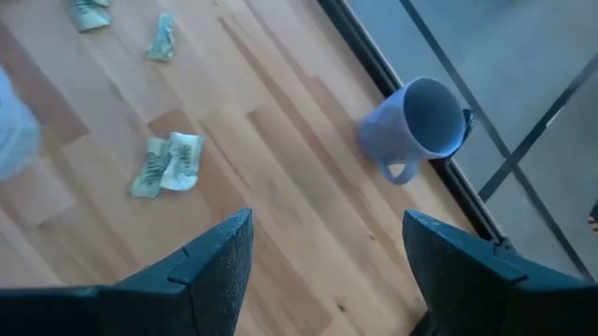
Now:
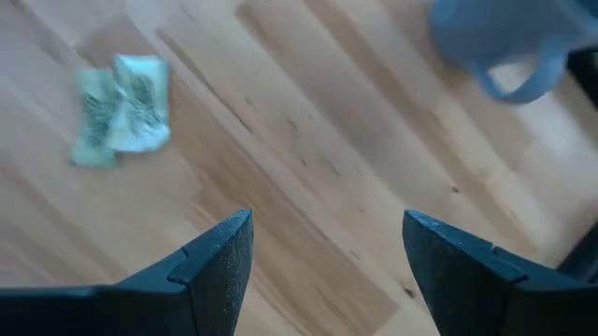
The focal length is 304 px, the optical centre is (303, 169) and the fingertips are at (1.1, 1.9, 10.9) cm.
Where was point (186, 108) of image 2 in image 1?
[208, 167]
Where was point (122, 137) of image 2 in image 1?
[168, 180]
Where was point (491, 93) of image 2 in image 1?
[388, 178]
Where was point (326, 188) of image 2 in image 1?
[291, 227]
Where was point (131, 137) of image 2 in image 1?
[173, 181]
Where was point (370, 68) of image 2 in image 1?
[322, 156]
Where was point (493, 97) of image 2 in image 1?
[389, 180]
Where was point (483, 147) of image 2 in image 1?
[388, 212]
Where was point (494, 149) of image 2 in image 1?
[394, 214]
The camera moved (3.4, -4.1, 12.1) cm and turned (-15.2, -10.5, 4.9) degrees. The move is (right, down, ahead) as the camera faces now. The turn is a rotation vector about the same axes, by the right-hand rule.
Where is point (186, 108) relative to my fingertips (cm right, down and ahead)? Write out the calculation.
Same point in image 1: (208, 167)
Lens distortion: small
Without the rotation = (208, 167) rotated by (15.2, 10.5, -4.9) degrees = (261, 92)
Shift in x = 261 - 186 = 75 px
Pixels from centre = 261 - 303 = -42 px
Depth = (focal length × move right - pixels from centre × move ahead) / shift = (304 × 3.4 - (-42) × 12.1) / 75 = (1033.6 - (-508.2)) / 75 = 1541.8 / 75 = 20.6 cm
Right of the camera = (x - centre x) × depth / focal length = (186 - 303) × 20.6 / 304 = -7.9 cm
Down from the camera = (y - centre y) × depth / focal length = (108 - 169) × 20.6 / 304 = -4.1 cm
From the fingertips = (right, down, depth) - fingertips = (-7.9, -4.1, 20.6) - (1.1, 1.9, 10.9) = (-9.0, -6.0, 9.7) cm
If I closed now, would that point be between the fingertips? no
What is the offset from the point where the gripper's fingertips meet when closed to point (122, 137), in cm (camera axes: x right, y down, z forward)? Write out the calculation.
Same point in image 1: (168, 180)
Lens distortion: small
Without the rotation = (168, 180) rotated by (15.2, 10.5, -4.9) degrees = (226, 109)
Shift in x = 226 - 122 = 104 px
Pixels from centre = 226 - 303 = -77 px
Depth = (focal length × move right - pixels from centre × move ahead) / shift = (304 × 3.4 - (-77) × 12.1) / 104 = (1033.6 - (-931.7)) / 104 = 1965.3 / 104 = 18.9 cm
Right of the camera = (x - centre x) × depth / focal length = (122 - 303) × 18.9 / 304 = -11.3 cm
Down from the camera = (y - centre y) × depth / focal length = (137 - 169) × 18.9 / 304 = -2.0 cm
From the fingertips = (right, down, depth) - fingertips = (-11.3, -2.0, 18.9) - (1.1, 1.9, 10.9) = (-12.4, -3.9, 8.0) cm
If I closed now, would that point be between the fingertips? no
